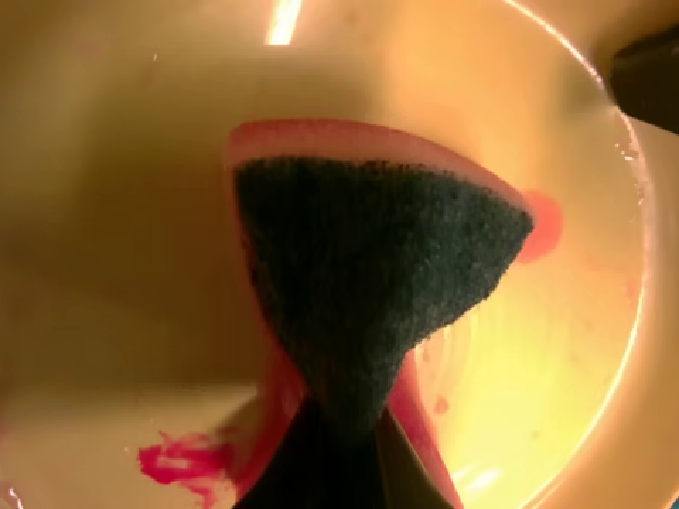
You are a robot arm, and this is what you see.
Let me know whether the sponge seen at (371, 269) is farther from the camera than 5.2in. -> No.
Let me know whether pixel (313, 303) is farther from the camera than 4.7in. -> No.
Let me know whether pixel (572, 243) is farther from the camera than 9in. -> No.
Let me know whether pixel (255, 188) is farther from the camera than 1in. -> Yes.
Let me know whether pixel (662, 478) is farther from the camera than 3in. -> Yes.
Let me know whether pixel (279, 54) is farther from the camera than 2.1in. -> Yes.
